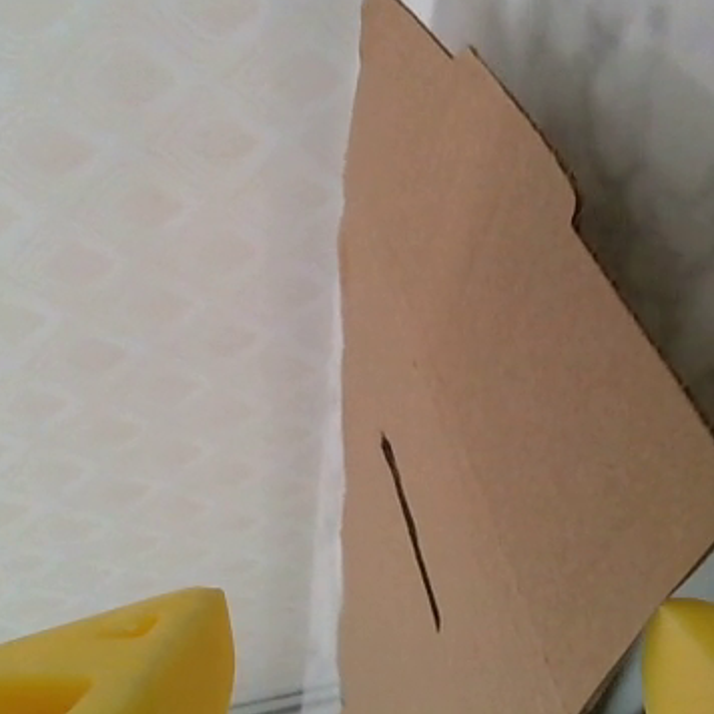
Is the cardboard seen at (538, 476) positioned less than 16 millimetres from the arm's fingertips? (Y/N)
Answer:
N.
